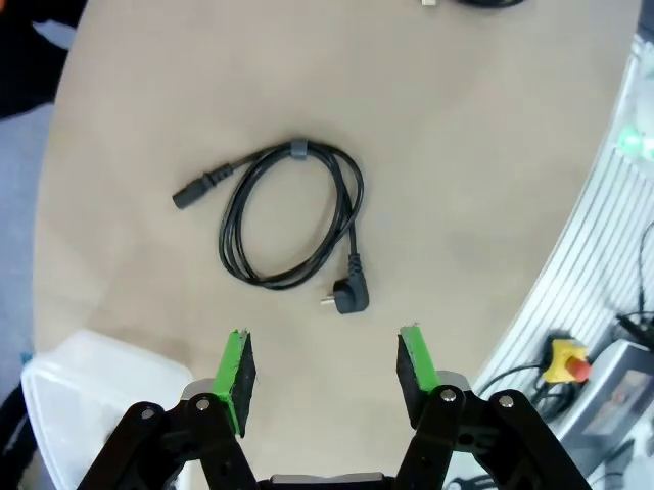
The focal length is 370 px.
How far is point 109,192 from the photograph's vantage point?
0.35 meters

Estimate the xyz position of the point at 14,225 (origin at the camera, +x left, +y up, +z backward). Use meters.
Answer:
(1.402, 0.122, -1.245)

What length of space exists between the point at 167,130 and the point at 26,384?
0.33 meters

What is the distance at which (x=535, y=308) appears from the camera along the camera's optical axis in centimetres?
59.4

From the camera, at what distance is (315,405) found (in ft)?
1.50

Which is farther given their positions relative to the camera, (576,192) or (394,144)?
(576,192)

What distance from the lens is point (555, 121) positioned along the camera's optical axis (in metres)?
0.34

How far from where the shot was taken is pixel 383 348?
428 millimetres

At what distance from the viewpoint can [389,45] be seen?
12.22 inches

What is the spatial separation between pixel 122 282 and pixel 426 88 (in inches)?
15.35

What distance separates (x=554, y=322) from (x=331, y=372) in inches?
18.25

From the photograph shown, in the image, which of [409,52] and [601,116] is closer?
[409,52]

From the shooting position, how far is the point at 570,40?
303mm

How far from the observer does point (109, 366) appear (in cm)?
35.4

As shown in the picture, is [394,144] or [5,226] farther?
[5,226]

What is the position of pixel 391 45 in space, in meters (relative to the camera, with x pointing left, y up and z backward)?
(-0.062, 0.196, -0.310)

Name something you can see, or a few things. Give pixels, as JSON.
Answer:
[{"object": "power cord", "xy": [290, 215]}]

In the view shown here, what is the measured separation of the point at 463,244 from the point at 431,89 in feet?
0.55
